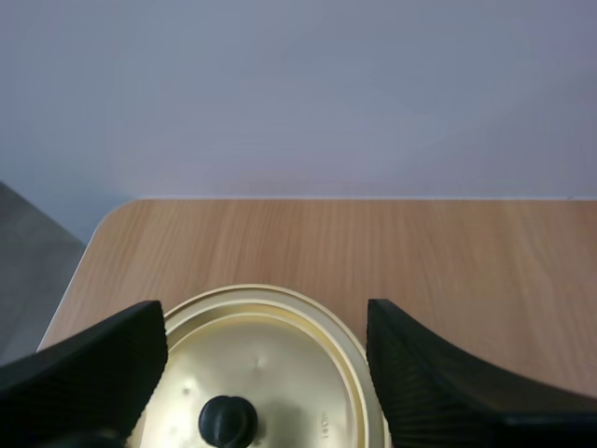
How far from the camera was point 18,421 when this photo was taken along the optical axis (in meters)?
0.062

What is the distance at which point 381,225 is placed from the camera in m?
0.352

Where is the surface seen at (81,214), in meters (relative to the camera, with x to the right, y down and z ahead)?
(-0.277, -0.011, 0.446)

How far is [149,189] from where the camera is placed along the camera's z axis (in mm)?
392

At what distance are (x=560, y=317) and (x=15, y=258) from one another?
1732 mm

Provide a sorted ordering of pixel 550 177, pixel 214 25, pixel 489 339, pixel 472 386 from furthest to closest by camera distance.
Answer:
pixel 550 177 > pixel 489 339 > pixel 214 25 > pixel 472 386

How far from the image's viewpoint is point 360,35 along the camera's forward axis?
0.743 feet

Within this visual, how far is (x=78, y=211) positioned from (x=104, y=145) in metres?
0.151

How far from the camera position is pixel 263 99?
0.908ft

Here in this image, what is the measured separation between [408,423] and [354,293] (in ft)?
0.772

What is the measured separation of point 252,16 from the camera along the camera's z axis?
222mm

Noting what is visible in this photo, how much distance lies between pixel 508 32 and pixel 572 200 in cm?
20.5

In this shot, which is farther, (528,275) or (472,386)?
(528,275)

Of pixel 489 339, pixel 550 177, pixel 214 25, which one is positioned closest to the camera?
pixel 214 25

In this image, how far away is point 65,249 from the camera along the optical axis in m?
1.386

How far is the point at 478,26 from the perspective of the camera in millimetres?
217

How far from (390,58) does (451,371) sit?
22.0 cm

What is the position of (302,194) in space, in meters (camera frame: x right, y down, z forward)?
(-0.003, -0.030, 0.379)

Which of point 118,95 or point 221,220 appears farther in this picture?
point 221,220

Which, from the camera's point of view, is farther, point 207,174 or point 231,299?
point 207,174

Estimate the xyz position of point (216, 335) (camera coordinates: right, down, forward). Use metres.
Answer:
(-0.058, 0.073, 0.236)

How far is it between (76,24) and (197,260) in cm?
21.0

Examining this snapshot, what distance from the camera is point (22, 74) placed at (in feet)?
0.898
